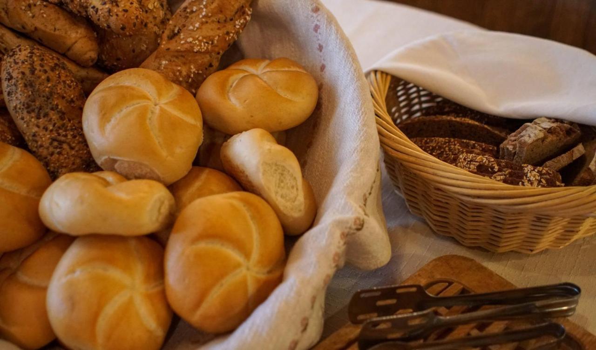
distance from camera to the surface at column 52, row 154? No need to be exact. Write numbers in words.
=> Sixty-five centimetres
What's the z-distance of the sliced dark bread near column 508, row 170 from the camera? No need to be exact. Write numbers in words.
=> Sixty-eight centimetres
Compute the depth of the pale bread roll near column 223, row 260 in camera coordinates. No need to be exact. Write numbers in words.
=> Fifty-five centimetres
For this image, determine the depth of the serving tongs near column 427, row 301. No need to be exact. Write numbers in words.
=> Fifty-nine centimetres
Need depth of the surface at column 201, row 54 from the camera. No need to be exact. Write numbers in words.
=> Seventy-two centimetres
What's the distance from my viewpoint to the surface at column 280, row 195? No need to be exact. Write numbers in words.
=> Sixty-two centimetres
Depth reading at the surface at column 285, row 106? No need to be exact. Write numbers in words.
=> Sixty-seven centimetres
